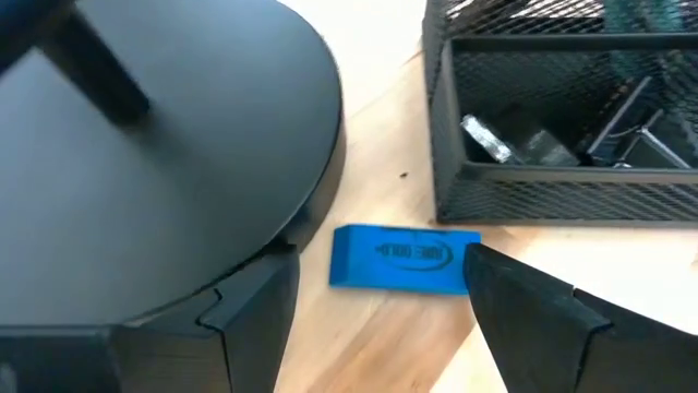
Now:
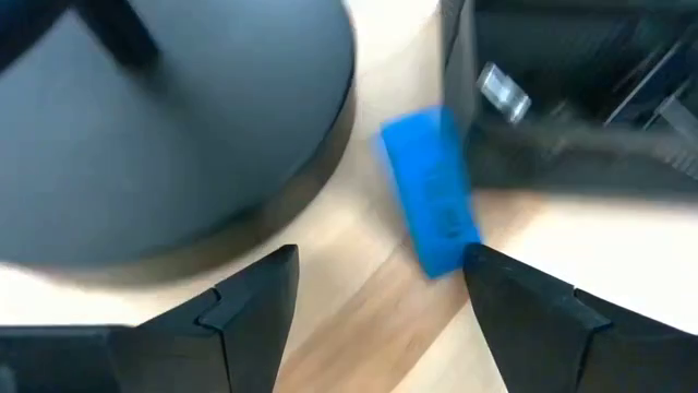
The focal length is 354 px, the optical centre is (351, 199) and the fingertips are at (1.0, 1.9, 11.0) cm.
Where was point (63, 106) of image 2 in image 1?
[61, 167]
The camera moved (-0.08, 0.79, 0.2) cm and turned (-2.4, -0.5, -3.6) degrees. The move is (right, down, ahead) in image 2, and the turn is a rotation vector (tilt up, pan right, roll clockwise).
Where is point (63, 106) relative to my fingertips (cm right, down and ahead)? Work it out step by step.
Same point in image 1: (61, 167)
Lens distortion: small
With the camera's turn undone = (61, 167) rotated by (2.4, 0.5, 3.6) degrees = (68, 134)
Parallax in y = 134 - 106 = 28 px
Pixels from centre = 134 - 199 = -65 px
Depth = (focal length * move down - pixels from centre * move ahead) / parallax = (354 * 0.79 - (-65) * 0.2) / 28 = (279.66 - (-13)) / 28 = 292.66 / 28 = 10.5 cm
Right of the camera: about -8.7 cm
Down from the camera: about -2.8 cm
From the fingertips = (right, down, depth) - fingertips = (-8.7, -2.8, 10.5) - (1.0, 1.9, 11.0) = (-9.7, -4.7, -0.5) cm
Would closing now pinch that exact spot? no
